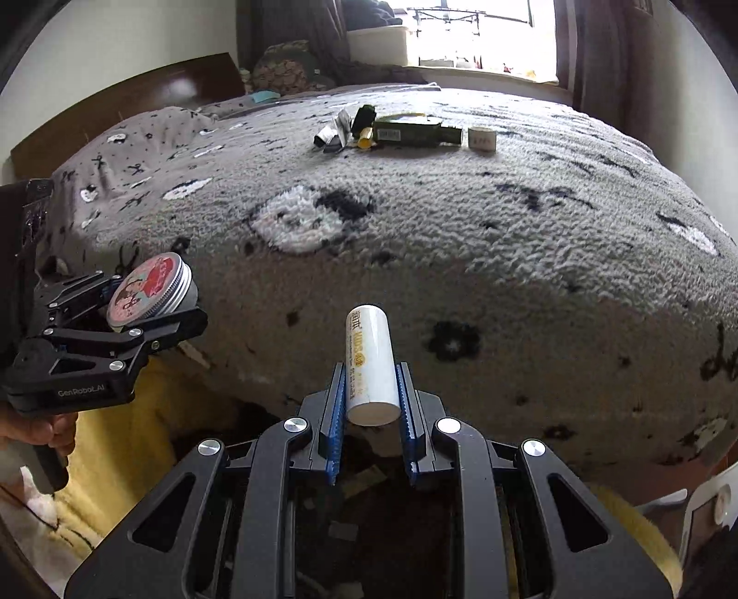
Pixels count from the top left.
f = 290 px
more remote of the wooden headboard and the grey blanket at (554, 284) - The wooden headboard.
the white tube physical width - 0.7 in.
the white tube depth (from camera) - 3.6 in.
